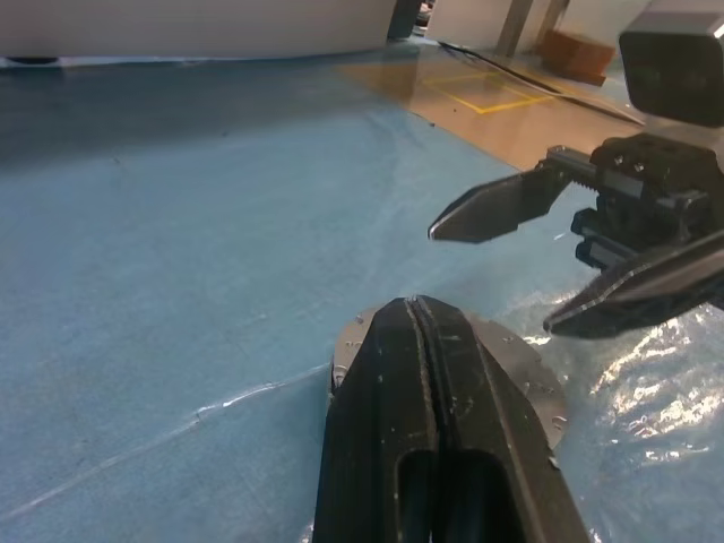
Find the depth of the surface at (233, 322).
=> I'd estimate 22.4 centimetres.
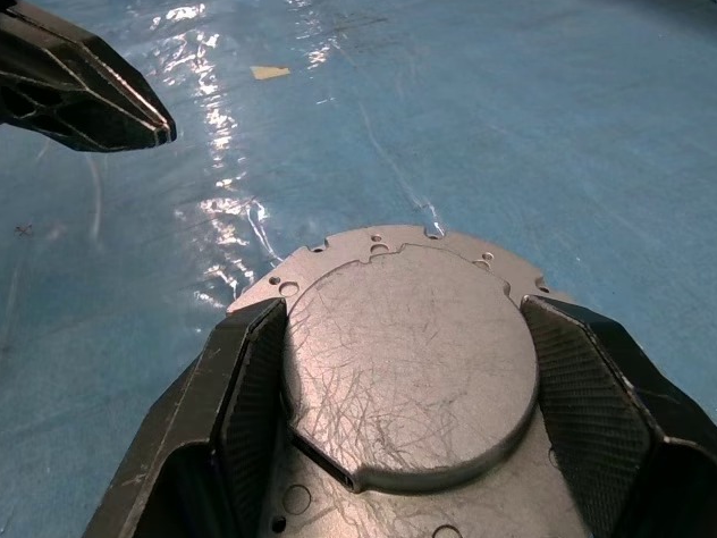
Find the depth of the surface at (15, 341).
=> I'd estimate 16.1 centimetres.
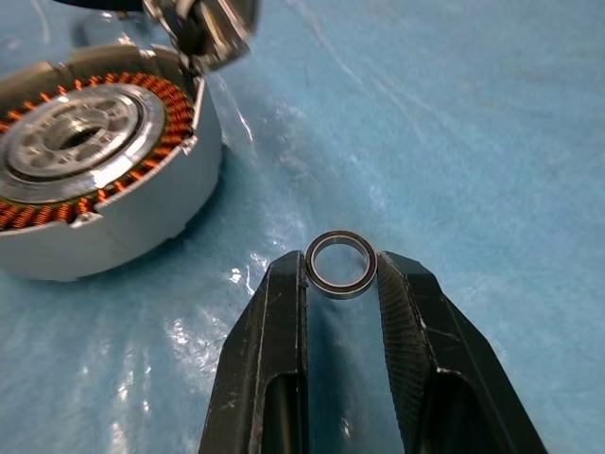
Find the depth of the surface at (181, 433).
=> I'd estimate 9.5 centimetres.
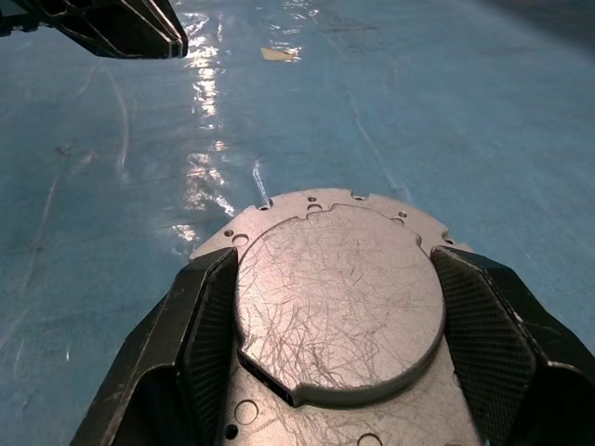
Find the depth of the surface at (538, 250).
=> I'd estimate 15.8 centimetres.
